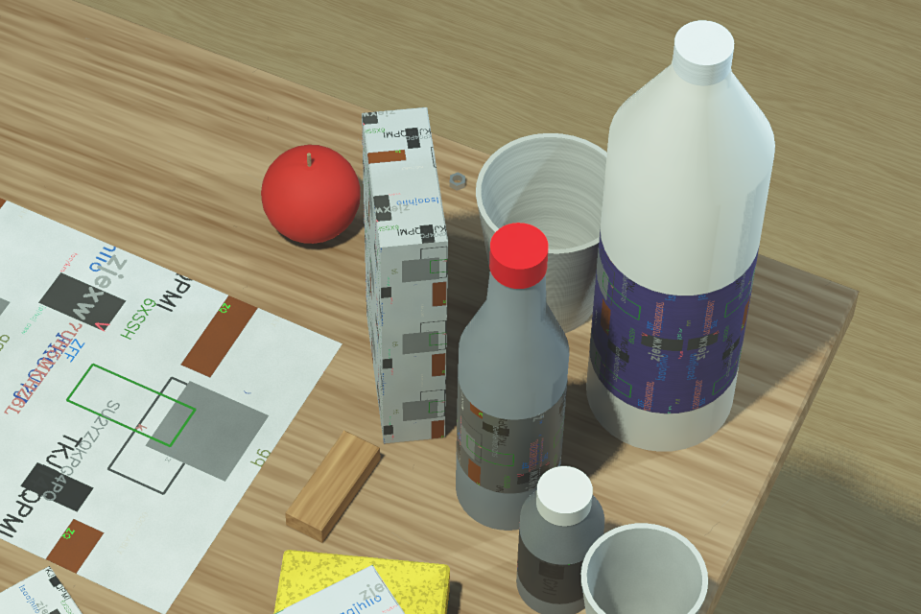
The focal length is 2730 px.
Input: I want to know how far the bottle at column 678, row 247 is from the camera. (in feet) No need to be exact.
Output: 5 ft
Input: What is the depth value of the box at column 405, row 273? (in feet) No need to be exact.
Output: 5 ft
Input: Quick check: how far is pixel column 76, row 261 from the box at column 405, row 273? (in feet) No need to be exact.
Output: 1 ft
Input: Let me check the distance from the cup at column 554, row 203 to pixel column 81, row 274. (in feet) No need to be exact.
Output: 1 ft
Input: If I drew a straight line from the bottle at column 678, row 247 to pixel column 806, row 233, how long would it be? (in feet) No need to be exact.
Output: 5 ft
Input: Give me the depth of the cup at column 554, row 203. (in feet) No need to be exact.
Output: 5 ft
